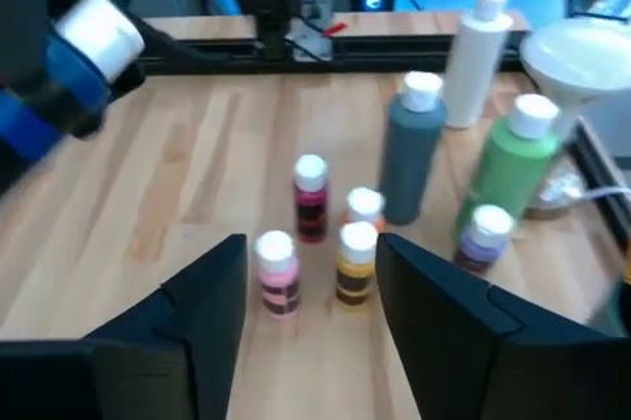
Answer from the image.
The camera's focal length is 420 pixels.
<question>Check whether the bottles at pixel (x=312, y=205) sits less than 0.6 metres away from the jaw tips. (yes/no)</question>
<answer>Yes.</answer>
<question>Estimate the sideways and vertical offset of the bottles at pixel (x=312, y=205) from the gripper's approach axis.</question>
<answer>0.017 metres right, then 0.099 metres down.</answer>
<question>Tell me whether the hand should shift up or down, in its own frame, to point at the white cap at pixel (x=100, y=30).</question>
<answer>Up.</answer>
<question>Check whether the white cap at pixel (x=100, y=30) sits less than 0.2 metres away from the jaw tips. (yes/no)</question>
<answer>Yes.</answer>
